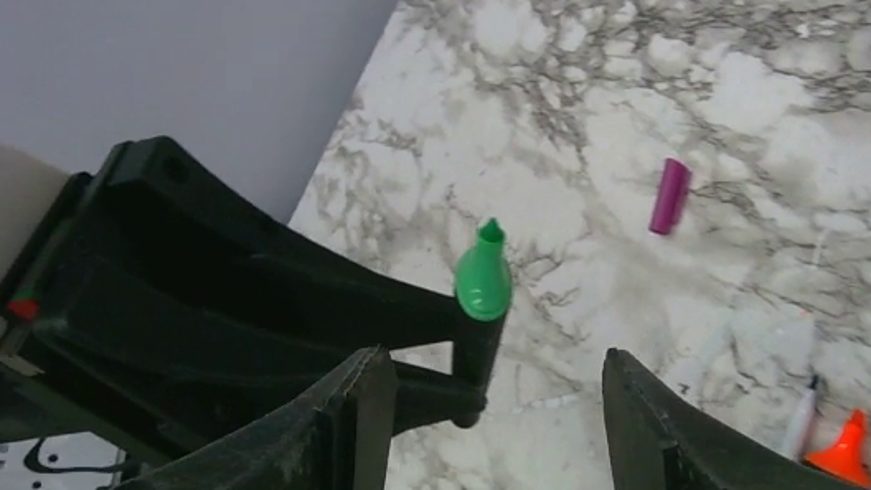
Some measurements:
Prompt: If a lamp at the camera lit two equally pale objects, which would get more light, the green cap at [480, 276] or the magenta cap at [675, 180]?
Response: the green cap

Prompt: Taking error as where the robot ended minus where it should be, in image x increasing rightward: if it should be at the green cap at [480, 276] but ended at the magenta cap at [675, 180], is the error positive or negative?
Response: positive

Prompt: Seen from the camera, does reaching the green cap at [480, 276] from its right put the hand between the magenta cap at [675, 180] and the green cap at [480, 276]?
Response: yes

